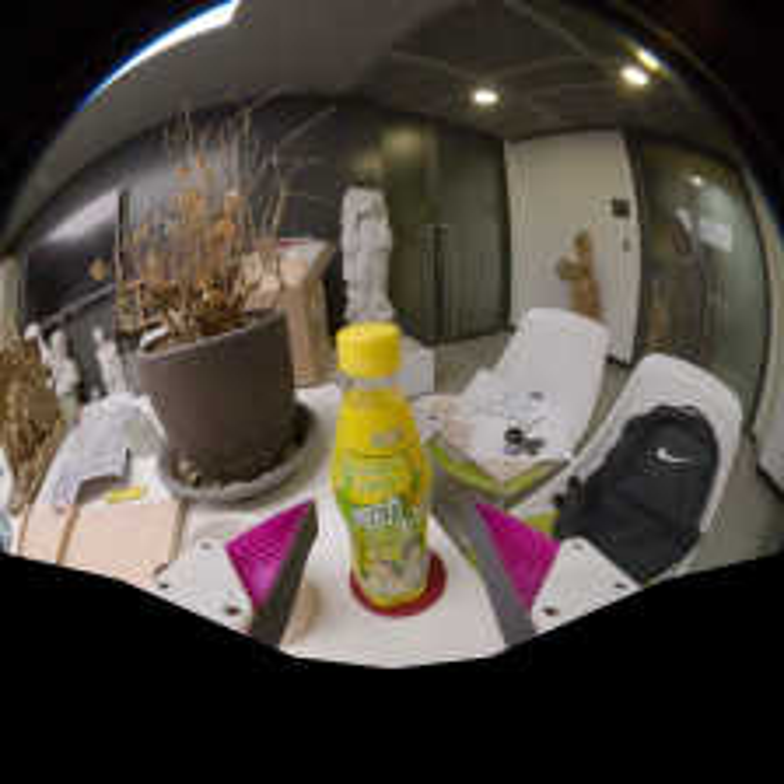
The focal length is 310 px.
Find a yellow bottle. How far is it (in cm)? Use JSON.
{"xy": [383, 477], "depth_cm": 15.5}
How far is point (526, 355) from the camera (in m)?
1.076
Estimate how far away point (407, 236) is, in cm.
271.8
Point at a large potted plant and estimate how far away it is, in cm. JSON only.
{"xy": [218, 383], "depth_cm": 29.3}
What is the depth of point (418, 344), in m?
2.278
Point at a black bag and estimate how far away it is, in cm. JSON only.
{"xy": [607, 509], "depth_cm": 49.2}
